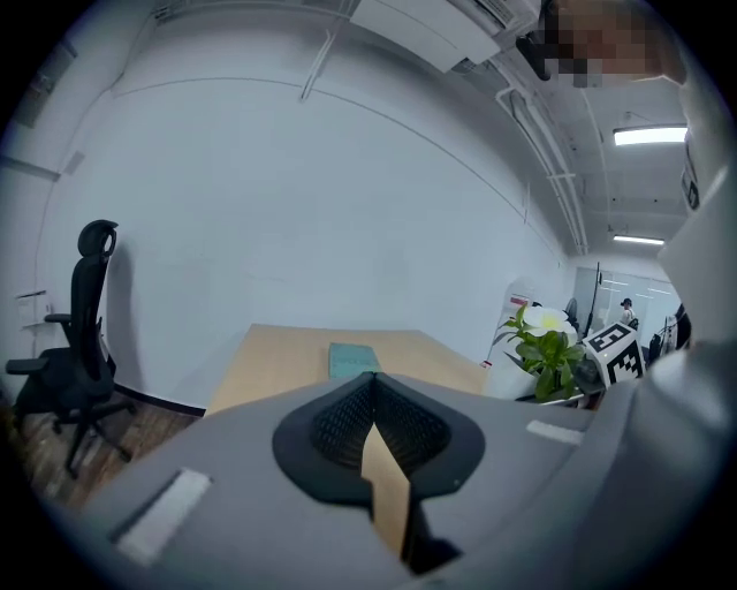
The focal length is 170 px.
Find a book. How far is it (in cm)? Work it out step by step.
Position in the image: (351, 360)
Endpoints: (328, 360), (377, 360)
Size in pixels = 377 − 328 = 49 px
Physical size ≈ 16.6 cm
Depth = focal length × physical size / size in pixels = 170 × 16.6 / 49 = 57.6 cm
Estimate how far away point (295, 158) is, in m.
0.705
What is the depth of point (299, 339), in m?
0.703
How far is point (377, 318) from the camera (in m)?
1.031
